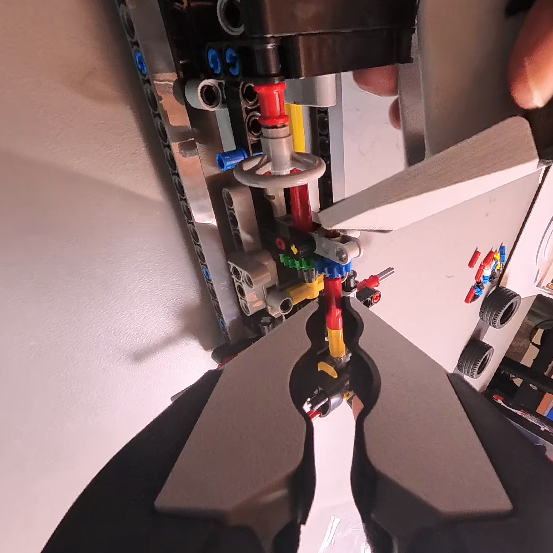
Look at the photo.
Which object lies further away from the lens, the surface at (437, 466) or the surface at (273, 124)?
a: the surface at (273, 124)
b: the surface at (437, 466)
a

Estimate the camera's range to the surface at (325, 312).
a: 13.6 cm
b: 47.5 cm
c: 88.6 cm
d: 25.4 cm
a

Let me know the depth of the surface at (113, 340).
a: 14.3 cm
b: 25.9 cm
a

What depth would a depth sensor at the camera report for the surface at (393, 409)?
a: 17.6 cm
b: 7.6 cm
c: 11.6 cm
b

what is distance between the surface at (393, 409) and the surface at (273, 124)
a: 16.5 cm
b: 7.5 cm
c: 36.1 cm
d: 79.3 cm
b

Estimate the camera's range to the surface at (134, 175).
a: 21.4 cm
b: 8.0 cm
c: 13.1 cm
c

